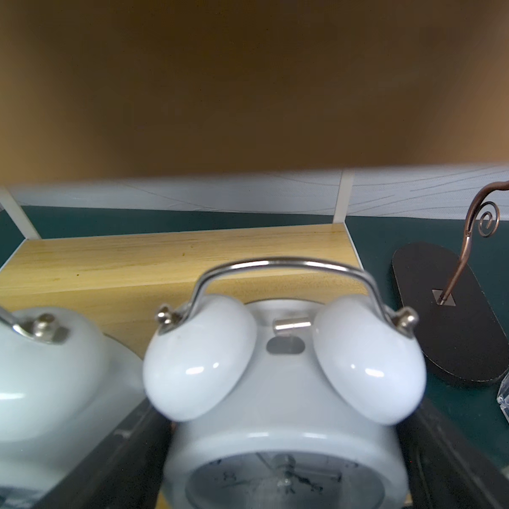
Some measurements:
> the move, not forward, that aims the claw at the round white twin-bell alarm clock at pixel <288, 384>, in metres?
Left: 0.001 meters / up: 0.022 meters.
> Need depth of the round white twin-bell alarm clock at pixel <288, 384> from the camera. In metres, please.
0.078 meters.
